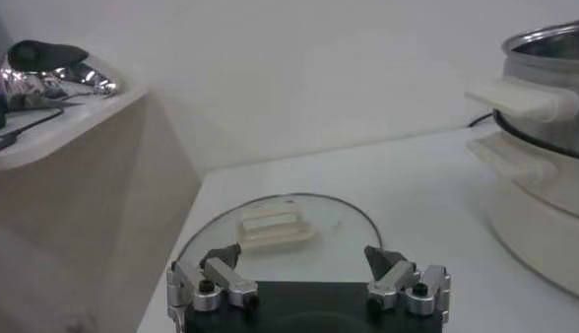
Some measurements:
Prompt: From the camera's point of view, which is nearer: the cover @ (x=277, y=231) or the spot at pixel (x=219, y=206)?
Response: the cover @ (x=277, y=231)

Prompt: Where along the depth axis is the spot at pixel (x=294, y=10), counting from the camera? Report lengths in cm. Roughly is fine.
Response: approximately 58cm

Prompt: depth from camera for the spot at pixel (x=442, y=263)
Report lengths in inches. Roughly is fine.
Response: approximately 15in

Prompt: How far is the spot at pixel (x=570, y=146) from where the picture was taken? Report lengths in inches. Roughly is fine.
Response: approximately 10in

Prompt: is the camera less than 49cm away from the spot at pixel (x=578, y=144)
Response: yes

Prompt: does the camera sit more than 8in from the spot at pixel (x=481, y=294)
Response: yes

